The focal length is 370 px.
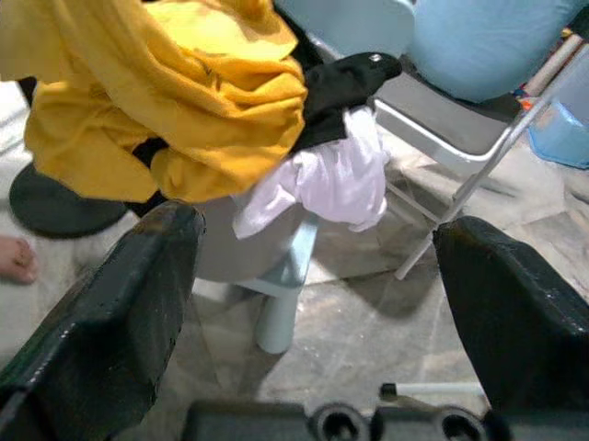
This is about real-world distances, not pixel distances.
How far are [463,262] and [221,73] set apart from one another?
0.279 m

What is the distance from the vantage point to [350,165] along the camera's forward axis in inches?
14.65

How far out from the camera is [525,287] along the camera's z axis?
0.217ft

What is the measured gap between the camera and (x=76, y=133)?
31.0 cm

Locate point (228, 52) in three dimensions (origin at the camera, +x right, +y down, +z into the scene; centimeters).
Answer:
(-5.8, -14.6, 32.7)

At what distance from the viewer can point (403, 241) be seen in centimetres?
107.9

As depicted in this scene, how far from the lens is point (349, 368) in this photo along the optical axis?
839 mm

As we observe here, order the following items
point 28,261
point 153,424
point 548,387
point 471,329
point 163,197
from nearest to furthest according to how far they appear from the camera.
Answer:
point 548,387 → point 471,329 → point 163,197 → point 153,424 → point 28,261

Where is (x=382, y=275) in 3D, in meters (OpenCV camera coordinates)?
(0.234, 0.151, 1.000)

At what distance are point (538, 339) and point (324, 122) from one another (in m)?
0.314

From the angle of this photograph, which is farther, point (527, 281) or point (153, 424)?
point (153, 424)

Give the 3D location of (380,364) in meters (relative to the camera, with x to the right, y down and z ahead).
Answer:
(0.197, 0.335, 0.860)

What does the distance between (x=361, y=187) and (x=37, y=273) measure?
80.0 centimetres

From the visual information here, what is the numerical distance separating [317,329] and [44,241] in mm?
680

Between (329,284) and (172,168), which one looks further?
(329,284)

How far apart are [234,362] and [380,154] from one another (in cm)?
59.4

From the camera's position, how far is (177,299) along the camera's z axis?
8.3cm

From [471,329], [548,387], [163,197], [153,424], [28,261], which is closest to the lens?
[548,387]

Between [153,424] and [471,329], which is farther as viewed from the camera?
[153,424]

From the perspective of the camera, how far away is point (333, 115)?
362 mm

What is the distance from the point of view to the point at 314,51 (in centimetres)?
50.3

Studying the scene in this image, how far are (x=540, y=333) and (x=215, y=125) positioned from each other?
0.289 m

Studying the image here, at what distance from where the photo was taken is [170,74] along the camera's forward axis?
279 mm
